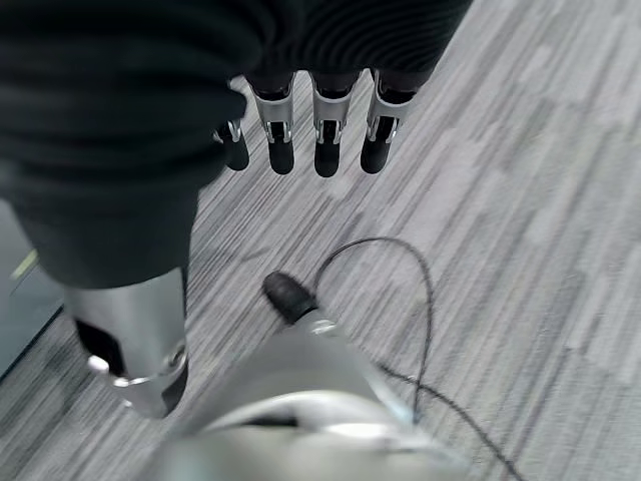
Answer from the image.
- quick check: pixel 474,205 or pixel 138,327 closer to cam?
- pixel 138,327
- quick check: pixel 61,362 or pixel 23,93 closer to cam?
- pixel 23,93
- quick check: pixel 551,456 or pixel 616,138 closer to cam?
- pixel 551,456
